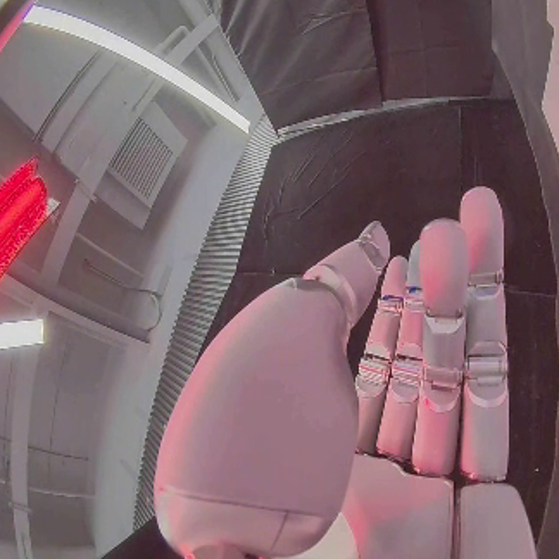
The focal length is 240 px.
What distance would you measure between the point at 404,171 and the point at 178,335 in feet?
4.423

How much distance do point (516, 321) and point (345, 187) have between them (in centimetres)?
77.6

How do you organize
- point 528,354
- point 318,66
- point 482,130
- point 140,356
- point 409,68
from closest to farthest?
1. point 528,354
2. point 482,130
3. point 409,68
4. point 318,66
5. point 140,356

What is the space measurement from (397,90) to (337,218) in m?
0.666

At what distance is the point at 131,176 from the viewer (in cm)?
158.2

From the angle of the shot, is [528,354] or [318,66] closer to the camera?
[528,354]

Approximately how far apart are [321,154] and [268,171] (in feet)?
1.160

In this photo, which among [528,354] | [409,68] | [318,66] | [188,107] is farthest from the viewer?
[188,107]

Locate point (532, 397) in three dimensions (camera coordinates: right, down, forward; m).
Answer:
(0.679, 0.243, 0.350)

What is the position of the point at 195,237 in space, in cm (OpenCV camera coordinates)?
(-57.6, -23.7, 158.7)

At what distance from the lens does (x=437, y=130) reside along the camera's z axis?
80.1 cm

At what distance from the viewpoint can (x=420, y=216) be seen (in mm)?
726

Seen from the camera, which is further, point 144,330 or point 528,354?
point 144,330

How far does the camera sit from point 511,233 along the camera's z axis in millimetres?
510

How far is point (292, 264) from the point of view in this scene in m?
0.985

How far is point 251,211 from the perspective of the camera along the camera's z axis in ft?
4.291

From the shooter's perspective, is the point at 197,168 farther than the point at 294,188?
Yes

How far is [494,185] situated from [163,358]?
1.794 m

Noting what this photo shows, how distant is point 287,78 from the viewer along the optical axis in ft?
3.640

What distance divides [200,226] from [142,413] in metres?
1.059

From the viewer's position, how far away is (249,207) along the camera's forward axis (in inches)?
52.44

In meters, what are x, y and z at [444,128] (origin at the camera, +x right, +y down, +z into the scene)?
(0.675, -0.559, 0.784)

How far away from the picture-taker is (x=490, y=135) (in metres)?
0.642
